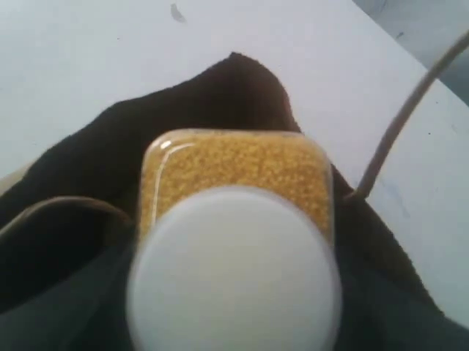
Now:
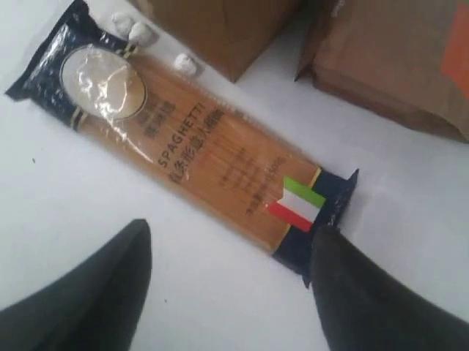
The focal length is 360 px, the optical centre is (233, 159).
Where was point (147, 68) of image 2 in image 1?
out of view
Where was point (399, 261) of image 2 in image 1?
out of view
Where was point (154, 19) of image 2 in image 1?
out of view
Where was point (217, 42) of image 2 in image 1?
out of view
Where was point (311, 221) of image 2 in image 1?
out of view
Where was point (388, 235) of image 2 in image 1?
out of view
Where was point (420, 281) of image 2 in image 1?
out of view
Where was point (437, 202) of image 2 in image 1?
out of view
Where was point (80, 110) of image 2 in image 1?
out of view
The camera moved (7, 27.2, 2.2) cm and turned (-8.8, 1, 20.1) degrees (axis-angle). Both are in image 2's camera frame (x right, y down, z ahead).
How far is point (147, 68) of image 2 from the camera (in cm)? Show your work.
Match in image 1: out of view, so can't triangulate
Depth by eye: about 31.7 cm
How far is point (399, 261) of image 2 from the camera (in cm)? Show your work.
Match in image 1: out of view, so can't triangulate
Depth by eye: about 29.0 cm
